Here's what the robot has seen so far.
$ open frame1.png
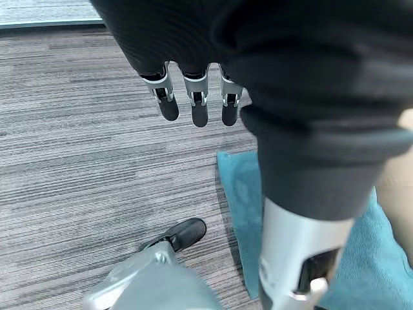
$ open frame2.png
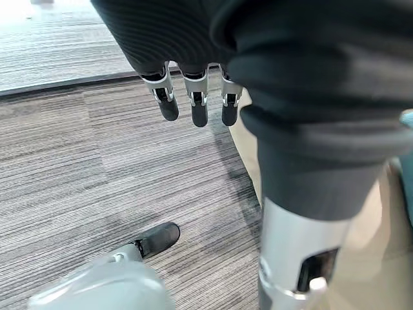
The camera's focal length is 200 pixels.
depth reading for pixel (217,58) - 8.1 centimeters
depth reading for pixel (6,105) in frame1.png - 53.2 centimeters
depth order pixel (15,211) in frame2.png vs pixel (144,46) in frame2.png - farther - Pixel (15,211) in frame2.png
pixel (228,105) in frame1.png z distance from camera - 17.4 centimeters
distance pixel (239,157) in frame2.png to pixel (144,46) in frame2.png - 60.7 centimeters
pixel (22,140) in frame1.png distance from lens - 52.1 centimeters
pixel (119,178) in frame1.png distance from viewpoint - 54.9 centimeters
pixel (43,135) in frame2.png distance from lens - 53.5 centimeters
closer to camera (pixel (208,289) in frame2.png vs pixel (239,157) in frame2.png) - Pixel (208,289) in frame2.png
